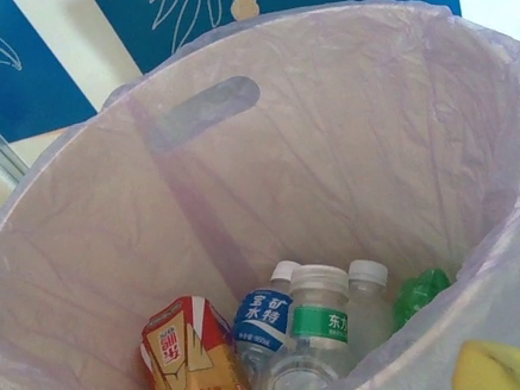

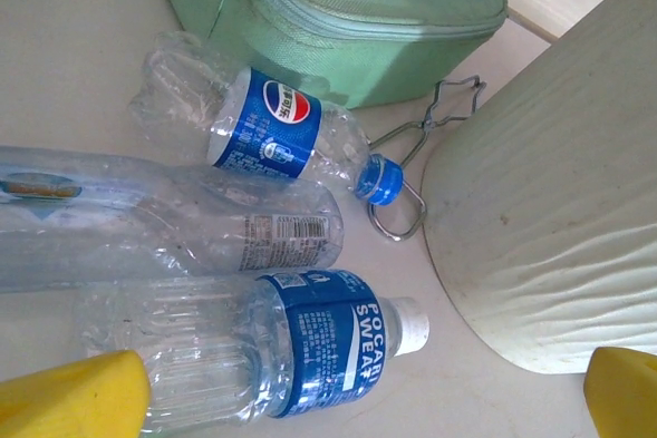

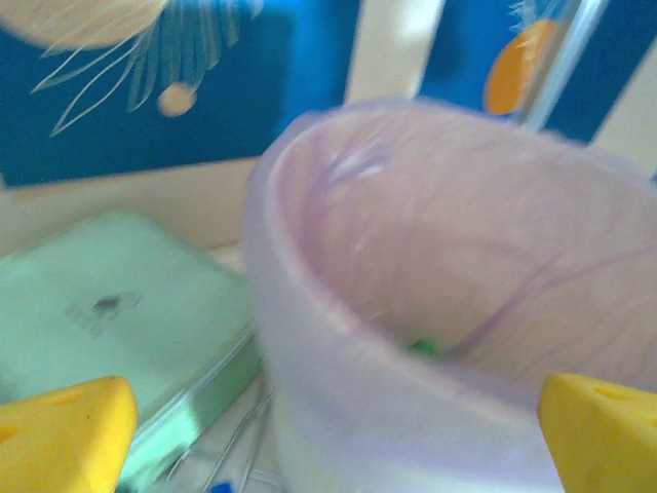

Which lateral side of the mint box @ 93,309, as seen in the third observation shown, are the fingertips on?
right
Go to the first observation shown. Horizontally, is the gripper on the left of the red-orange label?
nope
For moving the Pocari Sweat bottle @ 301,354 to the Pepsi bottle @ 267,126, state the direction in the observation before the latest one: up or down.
up
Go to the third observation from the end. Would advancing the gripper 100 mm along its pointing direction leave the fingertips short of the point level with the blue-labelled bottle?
yep
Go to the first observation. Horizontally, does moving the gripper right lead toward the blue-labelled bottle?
yep
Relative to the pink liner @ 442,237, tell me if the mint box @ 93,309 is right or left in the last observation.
left
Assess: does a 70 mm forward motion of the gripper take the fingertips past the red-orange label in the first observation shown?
nope
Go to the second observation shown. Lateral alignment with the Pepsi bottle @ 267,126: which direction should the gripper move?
left
